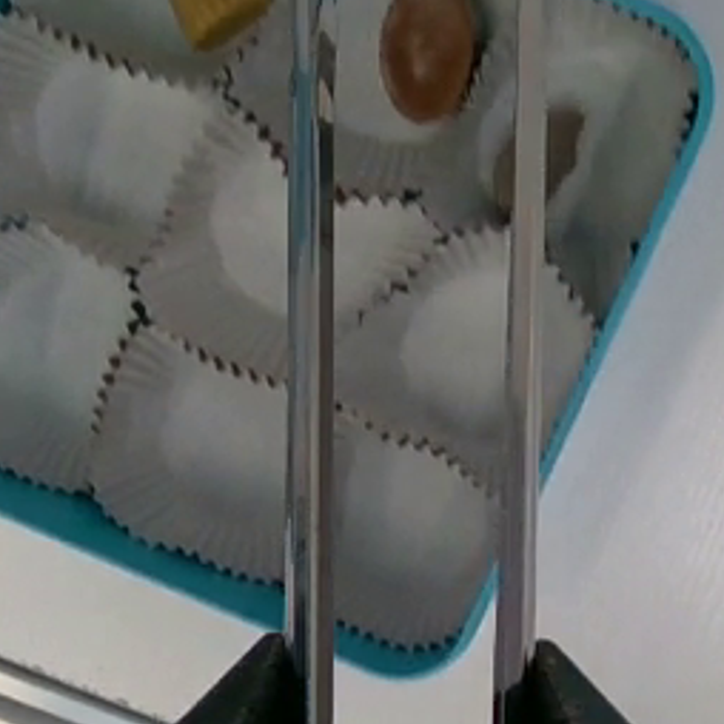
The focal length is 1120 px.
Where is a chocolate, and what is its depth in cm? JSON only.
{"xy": [434, 27], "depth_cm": 28.6}
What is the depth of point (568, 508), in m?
0.345
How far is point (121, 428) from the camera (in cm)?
33.2
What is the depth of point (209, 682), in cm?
38.5
